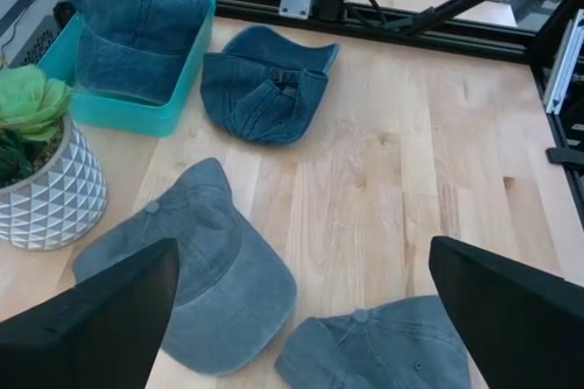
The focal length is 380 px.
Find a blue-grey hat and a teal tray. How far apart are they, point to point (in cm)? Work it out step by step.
Blue-grey hat: at (143, 6), depth ~ 49.1 cm
Teal tray: at (111, 111), depth ~ 47.7 cm
Difference in the image plane ~ 14.5 cm
Depth difference = 49.1 - 47.7 = 1.4 cm
Distance = sqrt(difference in the image plane**2 + depth difference**2) = sqrt(14.5**2 + 1.4**2) = 14.6 cm
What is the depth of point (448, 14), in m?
0.607
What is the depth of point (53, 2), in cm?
203.8
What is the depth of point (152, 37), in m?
0.509
